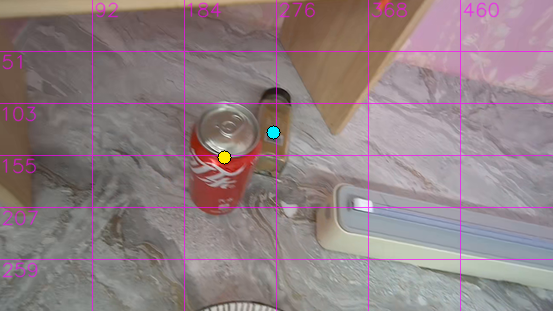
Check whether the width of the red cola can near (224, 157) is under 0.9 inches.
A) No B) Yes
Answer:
A
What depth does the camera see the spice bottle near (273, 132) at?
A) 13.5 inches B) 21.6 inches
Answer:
A
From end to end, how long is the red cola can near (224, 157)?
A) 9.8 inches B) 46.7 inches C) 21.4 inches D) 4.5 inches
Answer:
D
